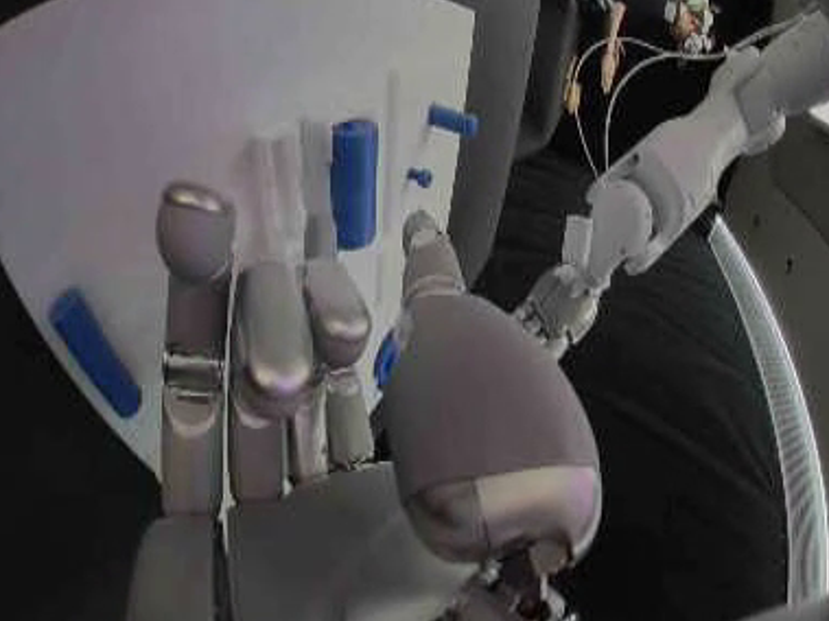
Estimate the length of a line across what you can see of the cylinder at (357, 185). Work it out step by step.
Real span ~ 2.4 cm
Endpoints: (331, 185), (375, 185)
Apparent span = 375 - 331 = 44 px
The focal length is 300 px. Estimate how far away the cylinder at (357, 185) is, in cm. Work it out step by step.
Depth = focal length * real span / apparent span = 300 * 2.4 / 44 = 16.4 cm
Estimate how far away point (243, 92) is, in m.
0.11
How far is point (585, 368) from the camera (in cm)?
98.3
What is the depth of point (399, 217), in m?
0.27
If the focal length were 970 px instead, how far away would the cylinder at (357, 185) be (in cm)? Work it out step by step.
Depth = focal length * real span / apparent span = 970 * 2.4 / 44 = 52.9 cm
